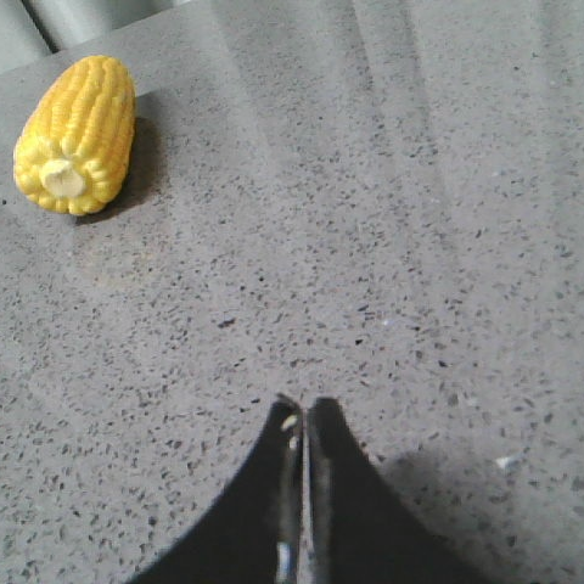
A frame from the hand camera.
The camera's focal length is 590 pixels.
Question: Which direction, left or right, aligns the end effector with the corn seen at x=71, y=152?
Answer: left

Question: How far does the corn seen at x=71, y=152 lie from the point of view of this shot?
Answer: roughly 275 mm

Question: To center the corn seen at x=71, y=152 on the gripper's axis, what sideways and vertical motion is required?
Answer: left by 104 mm and up by 29 mm

